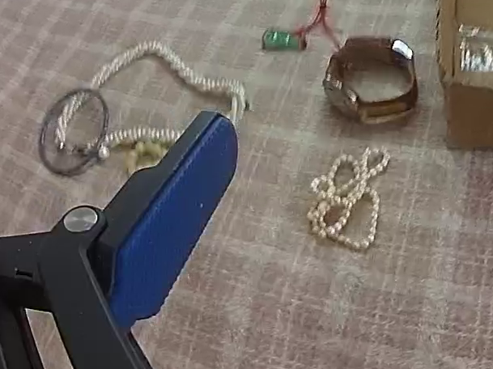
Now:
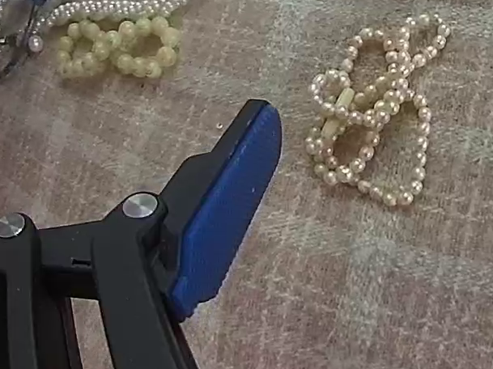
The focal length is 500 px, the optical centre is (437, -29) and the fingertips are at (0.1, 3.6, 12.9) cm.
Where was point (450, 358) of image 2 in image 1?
[392, 333]
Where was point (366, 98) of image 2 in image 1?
[342, 191]
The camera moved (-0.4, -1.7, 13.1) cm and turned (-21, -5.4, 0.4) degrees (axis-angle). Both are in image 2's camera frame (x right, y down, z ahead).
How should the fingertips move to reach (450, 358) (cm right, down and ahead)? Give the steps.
In image 1: (392, 333)
Lens distortion: too large to triangulate
Depth ≈ 11.0 cm
Right of the camera ≈ 0.4 cm
Down from the camera ≈ 10.9 cm
Offset = (right, down, depth) − fingertips = (0.4, 10.9, 11.0) − (0.1, 3.6, 12.9) = (0.3, 7.3, -1.9) cm
Is that point where the fingertips would close? no
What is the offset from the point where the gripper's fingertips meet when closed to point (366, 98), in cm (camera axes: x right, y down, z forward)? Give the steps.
In image 1: (342, 191)
Lens distortion: too large to triangulate
Depth ≈ 15.2 cm
Right of the camera = (x − centre x) × depth / focal length = (366 − 437) × 15.2 / 500 = -2.2 cm
Down from the camera = (y − centre y) × depth / focal length = (98 − (-29)) × 15.2 / 500 = 3.9 cm
Offset = (right, down, depth) − fingertips = (-2.2, 3.9, 15.2) − (0.1, 3.6, 12.9) = (-2.3, 0.3, 2.3) cm
Is that point where the fingertips would close? no
